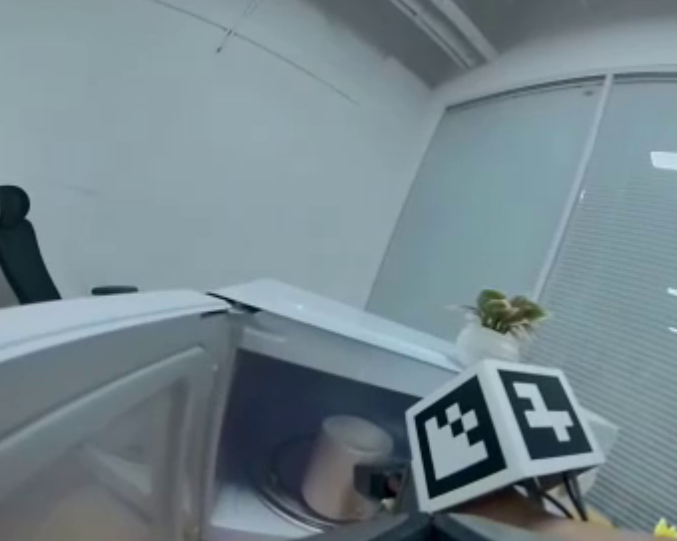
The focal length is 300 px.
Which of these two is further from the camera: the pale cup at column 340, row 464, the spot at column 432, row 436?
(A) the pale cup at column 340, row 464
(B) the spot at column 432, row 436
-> A
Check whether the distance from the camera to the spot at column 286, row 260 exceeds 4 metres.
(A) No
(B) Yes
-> A
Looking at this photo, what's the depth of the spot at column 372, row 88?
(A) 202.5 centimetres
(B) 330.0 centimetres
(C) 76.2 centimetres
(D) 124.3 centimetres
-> A
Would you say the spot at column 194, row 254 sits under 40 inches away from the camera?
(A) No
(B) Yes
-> A
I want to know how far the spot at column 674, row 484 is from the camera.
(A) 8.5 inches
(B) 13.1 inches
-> B
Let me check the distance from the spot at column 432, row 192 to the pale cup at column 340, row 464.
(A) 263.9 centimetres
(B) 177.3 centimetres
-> B
